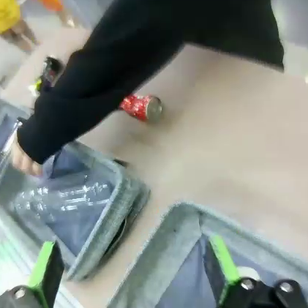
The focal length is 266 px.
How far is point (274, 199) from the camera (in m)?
0.374
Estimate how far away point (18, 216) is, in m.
0.587
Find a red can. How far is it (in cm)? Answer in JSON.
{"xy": [142, 108], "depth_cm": 50.3}
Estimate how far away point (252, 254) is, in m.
0.352
